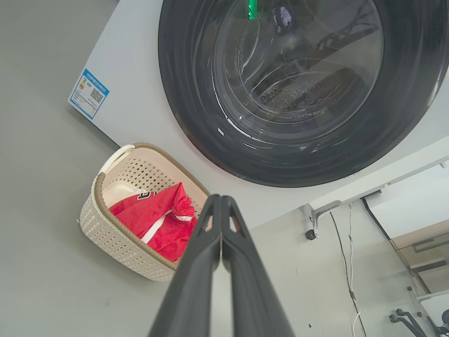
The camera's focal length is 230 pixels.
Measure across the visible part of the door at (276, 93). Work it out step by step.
Actual size ≈ 45.3 cm
Opposite edges: (165, 93), (436, 93)
Size in pixels = 436 - 165 = 271 px
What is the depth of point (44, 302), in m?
0.359
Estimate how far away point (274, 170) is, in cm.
48.8
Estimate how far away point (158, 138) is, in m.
0.545
